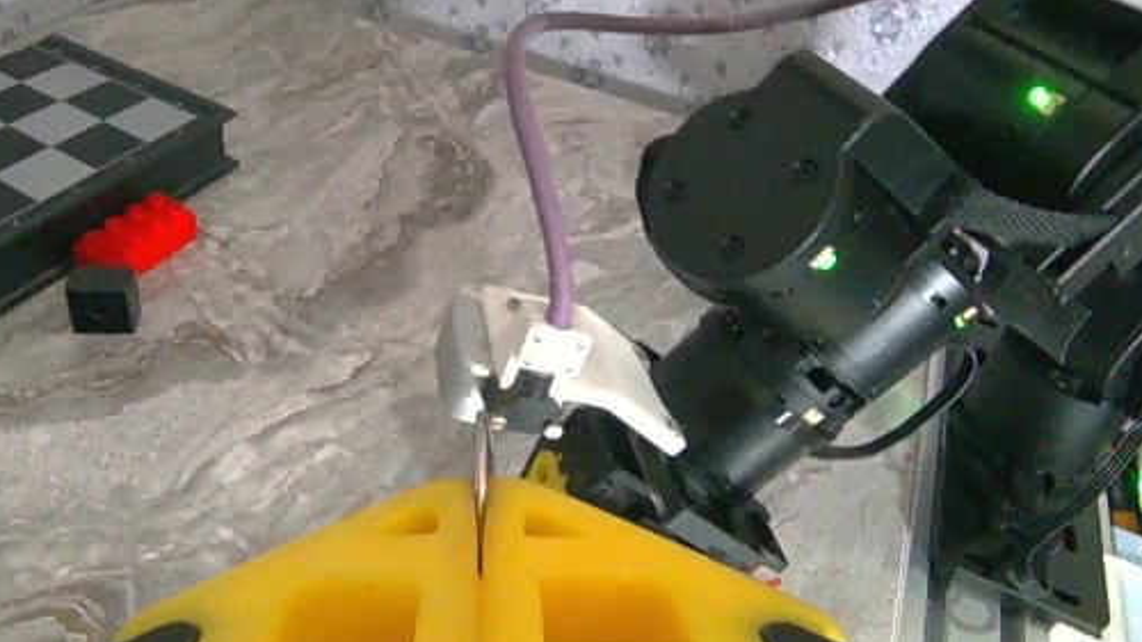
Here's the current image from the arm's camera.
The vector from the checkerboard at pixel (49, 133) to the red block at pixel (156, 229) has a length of ten centimetres.
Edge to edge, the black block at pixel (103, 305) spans four centimetres.
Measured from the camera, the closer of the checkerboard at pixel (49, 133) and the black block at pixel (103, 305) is the black block.
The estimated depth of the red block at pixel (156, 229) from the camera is fifty-one centimetres.
